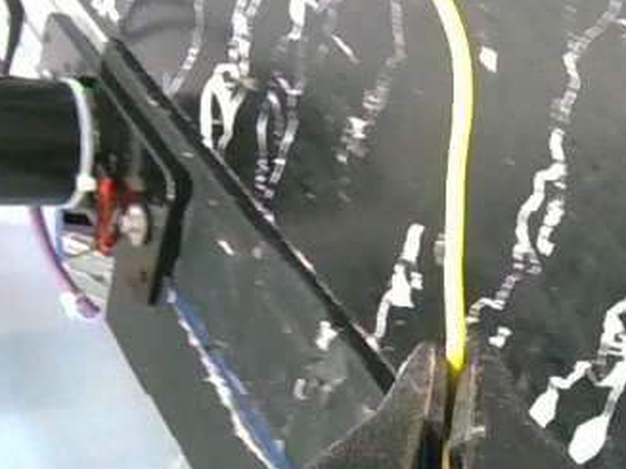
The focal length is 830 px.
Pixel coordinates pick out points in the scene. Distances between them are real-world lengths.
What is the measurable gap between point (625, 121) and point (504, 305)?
0.059 meters

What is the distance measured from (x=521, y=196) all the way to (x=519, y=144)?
1.3 cm

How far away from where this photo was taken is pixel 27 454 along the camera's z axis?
24.08 inches

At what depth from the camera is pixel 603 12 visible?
0.593 feet

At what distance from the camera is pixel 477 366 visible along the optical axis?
12.5cm

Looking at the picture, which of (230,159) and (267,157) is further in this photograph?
(230,159)

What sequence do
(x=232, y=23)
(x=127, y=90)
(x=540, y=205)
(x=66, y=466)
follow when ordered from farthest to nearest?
(x=66, y=466) → (x=127, y=90) → (x=232, y=23) → (x=540, y=205)

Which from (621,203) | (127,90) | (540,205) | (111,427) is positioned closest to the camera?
(621,203)

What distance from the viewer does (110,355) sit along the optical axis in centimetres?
46.2

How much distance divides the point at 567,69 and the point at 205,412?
9.13 inches

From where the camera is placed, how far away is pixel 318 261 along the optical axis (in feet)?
0.940

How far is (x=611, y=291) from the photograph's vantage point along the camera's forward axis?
18.0cm

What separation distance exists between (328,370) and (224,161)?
0.335 ft

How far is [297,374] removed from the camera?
11.97 inches

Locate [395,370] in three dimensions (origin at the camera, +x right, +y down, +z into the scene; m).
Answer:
(0.025, 0.041, 0.252)

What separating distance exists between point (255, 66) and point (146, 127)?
10.6 cm

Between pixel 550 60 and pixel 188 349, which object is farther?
pixel 188 349

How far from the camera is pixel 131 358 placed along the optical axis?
43.7cm

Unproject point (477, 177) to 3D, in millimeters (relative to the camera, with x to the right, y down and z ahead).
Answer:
(44, -15, 218)

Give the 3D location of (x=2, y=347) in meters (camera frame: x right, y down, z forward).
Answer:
(-0.217, 0.082, 0.657)

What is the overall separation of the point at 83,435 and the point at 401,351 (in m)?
0.313

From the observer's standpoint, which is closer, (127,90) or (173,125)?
(173,125)

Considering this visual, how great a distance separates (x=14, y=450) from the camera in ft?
2.110
